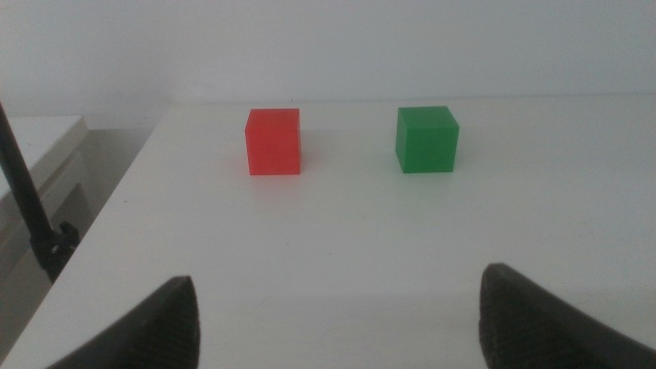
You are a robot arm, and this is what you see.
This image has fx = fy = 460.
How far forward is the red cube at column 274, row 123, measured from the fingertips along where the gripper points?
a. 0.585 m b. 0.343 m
b
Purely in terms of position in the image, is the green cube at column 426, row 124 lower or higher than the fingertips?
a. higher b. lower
a
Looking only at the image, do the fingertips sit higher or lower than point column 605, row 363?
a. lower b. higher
b
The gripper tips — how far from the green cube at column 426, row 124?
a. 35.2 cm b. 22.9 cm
a
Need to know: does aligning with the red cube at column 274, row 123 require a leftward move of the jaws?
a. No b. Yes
b
